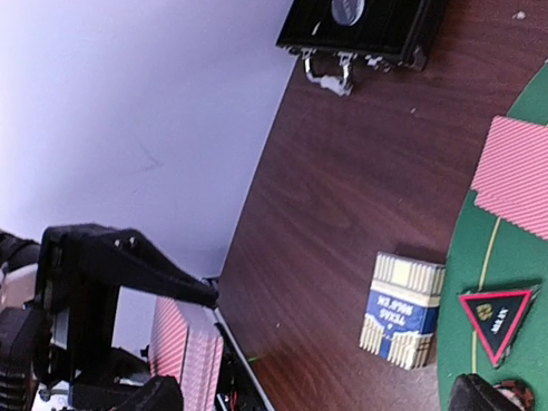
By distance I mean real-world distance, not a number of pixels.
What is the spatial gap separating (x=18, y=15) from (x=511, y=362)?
2.306ft

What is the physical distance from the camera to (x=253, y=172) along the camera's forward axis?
2.207 feet

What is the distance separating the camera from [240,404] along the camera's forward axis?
51.9 cm

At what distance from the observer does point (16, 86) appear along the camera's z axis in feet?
1.52

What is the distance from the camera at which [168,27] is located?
52.1 centimetres

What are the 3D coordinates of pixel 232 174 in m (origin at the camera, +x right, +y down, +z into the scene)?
(-0.073, -0.054, 0.658)

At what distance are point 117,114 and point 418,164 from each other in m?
0.45

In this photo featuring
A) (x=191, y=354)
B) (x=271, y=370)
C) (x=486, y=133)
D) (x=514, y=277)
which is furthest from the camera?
(x=271, y=370)

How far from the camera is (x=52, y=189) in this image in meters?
0.55

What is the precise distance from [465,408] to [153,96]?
576 millimetres

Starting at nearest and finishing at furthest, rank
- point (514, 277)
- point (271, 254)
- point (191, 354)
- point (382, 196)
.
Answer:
point (191, 354) < point (514, 277) < point (382, 196) < point (271, 254)

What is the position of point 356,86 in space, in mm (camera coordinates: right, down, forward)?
(97, -142, 428)

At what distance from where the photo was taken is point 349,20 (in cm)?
43.9

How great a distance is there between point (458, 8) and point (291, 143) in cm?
29.5

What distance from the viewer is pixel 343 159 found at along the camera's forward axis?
427 mm

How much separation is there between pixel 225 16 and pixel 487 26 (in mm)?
403

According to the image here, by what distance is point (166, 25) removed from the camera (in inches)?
20.39

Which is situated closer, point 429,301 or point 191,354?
point 191,354

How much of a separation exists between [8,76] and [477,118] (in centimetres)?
61.3

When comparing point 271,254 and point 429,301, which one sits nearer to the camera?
point 429,301

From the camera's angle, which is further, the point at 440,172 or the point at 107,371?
the point at 440,172

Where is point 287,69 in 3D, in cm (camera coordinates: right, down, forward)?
(2.1, -23.0, 61.2)

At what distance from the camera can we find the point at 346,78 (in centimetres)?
42.1
